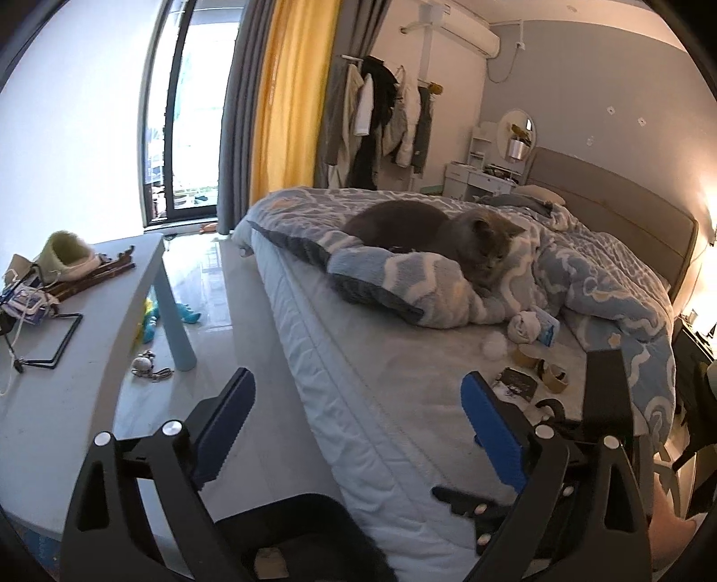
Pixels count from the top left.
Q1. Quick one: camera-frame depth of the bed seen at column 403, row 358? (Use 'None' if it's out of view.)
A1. Roughly 35.1cm.

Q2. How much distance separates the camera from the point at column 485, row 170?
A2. About 216.8cm from the camera.

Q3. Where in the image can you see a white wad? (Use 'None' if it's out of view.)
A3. column 527, row 324

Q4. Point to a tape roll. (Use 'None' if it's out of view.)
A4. column 553, row 374

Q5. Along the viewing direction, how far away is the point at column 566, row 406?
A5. It's 28.1cm away.

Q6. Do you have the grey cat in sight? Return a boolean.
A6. true

